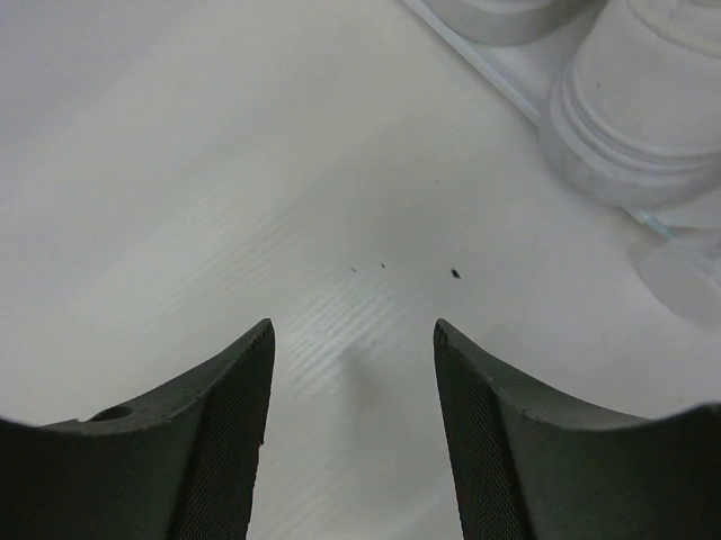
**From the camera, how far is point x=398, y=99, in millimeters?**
I'd say 225 millimeters.

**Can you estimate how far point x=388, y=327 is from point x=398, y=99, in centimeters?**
roughly 11.7 centimeters

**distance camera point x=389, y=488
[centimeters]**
It's about 18.4 centimeters away.

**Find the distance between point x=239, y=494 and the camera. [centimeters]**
10.5 centimeters.

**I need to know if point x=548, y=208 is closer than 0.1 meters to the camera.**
no

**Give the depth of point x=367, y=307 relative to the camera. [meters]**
Depth: 0.203 meters.

